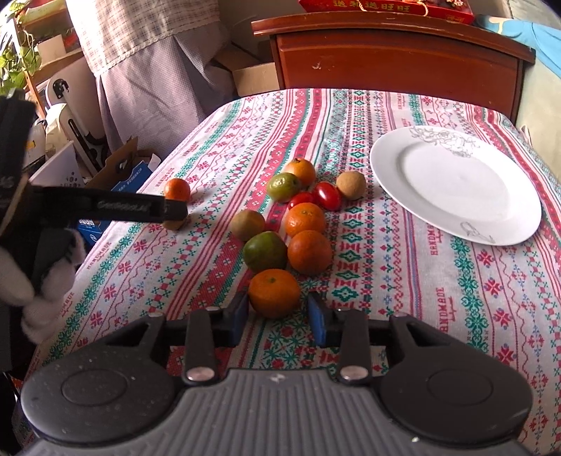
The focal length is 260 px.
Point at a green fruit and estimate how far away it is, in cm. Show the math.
Pixel: (265, 250)
Opposite edges: (242, 255), (287, 248)
Apparent size = √((287 − 242)² + (255 − 248)²) = 46 px
Actual size ≈ 3.4 cm
Distance = focal length × actual size ÷ apparent size = 260 × 3.4 ÷ 46 = 19.2 cm
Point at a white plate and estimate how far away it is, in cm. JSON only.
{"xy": [447, 176], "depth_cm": 23.8}
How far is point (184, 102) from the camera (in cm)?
53.1
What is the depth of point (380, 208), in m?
0.23
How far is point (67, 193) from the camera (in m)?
0.12
